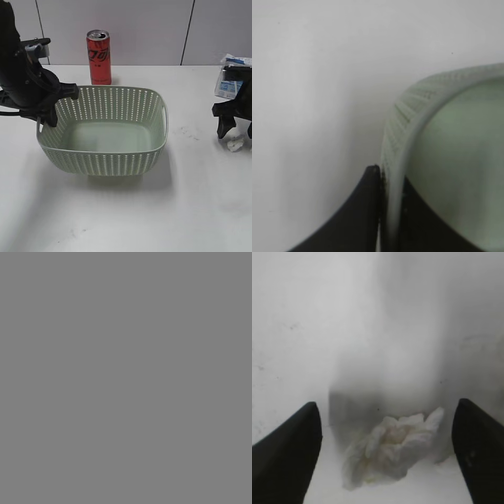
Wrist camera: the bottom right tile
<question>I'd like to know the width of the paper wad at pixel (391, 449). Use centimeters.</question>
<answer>~4.7 cm</answer>
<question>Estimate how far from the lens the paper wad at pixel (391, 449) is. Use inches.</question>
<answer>~5.0 in</answer>
